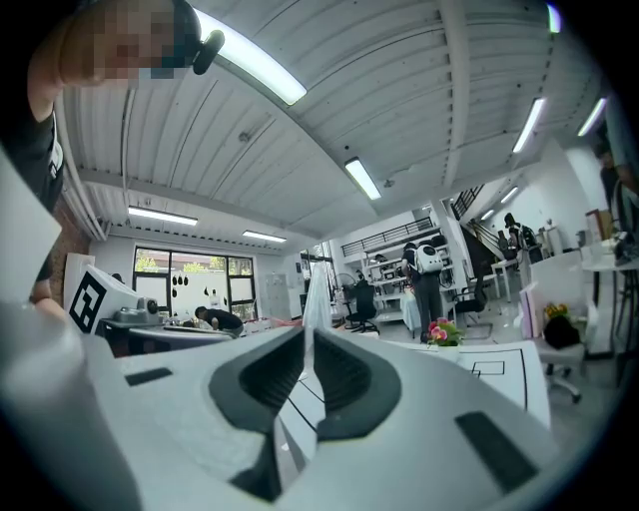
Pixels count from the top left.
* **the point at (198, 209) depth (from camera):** 2.30 m
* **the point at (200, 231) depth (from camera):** 3.20 m
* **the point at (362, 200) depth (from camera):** 3.12 m
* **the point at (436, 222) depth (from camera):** 2.94 m
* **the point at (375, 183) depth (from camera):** 2.67 m
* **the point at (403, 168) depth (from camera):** 2.30 m
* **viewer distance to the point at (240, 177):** 2.02 m
